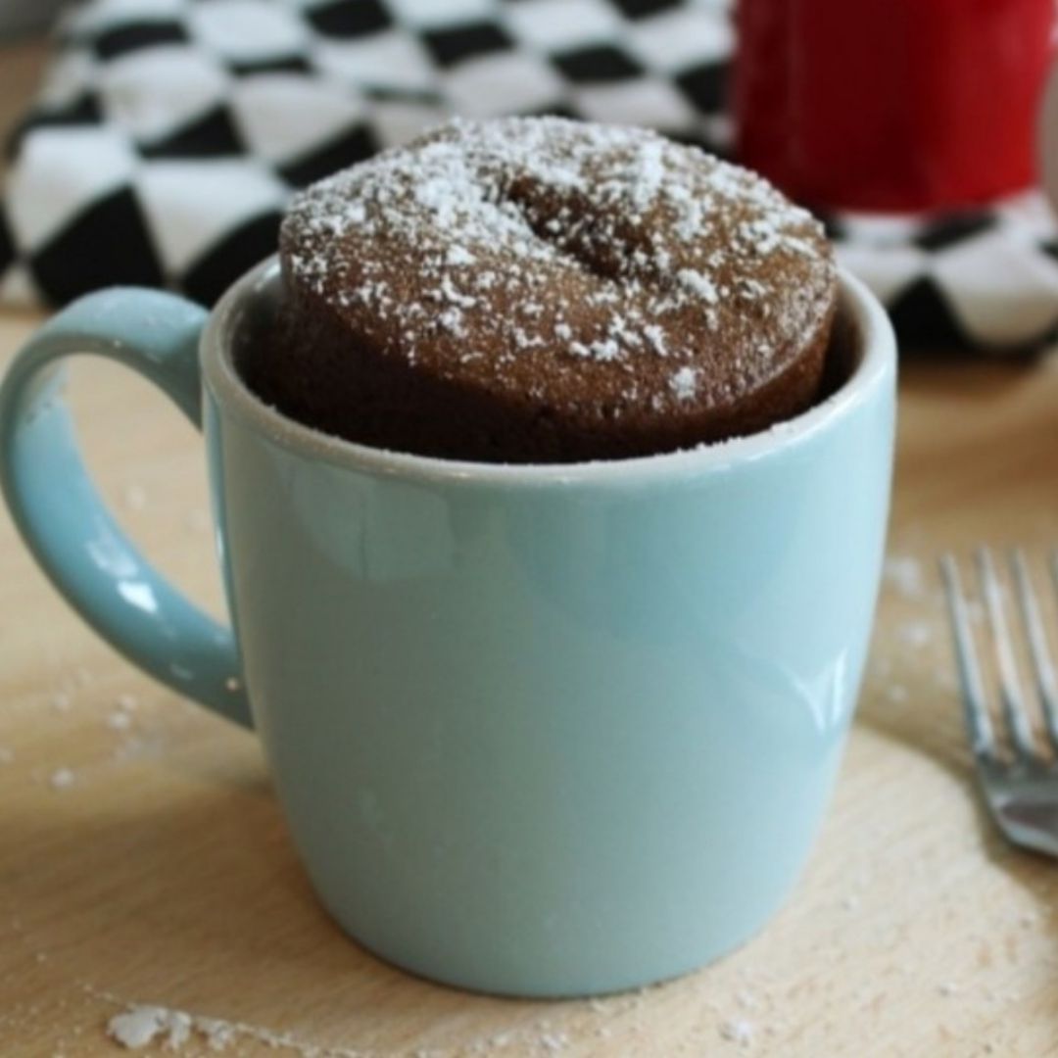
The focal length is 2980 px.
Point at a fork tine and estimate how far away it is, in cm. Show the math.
Position in the image: (1005, 657)
Edge pixels: (982, 547), (1024, 756)
Span in pixels = √((1024 − 982)² + (756 − 547)²) = 213 px
Physical span ≈ 3.2 cm
Depth = focal length × physical span / span in pixels = 2980 × 3.2 / 213 = 44.8 cm
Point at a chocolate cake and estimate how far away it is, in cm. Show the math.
Position in the image: (546, 295)
Edge pixels: (283, 304), (834, 291)
Span in pixels = √((834 − 283)² + (304 − 291)²) = 551 px
Physical span ≈ 6.8 cm
Depth = focal length × physical span / span in pixels = 2980 × 6.8 / 551 = 36.8 cm
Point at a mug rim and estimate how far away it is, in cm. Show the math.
Position in the image: (558, 471)
Edge pixels: (220, 408), (860, 402)
Span in pixels = √((860 − 220)² + (408 − 402)²) = 640 px
Physical span ≈ 7.8 cm
Depth = focal length × physical span / span in pixels = 2980 × 7.8 / 640 = 36.3 cm
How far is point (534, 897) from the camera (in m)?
0.382
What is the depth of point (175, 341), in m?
0.396
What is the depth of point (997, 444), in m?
0.523
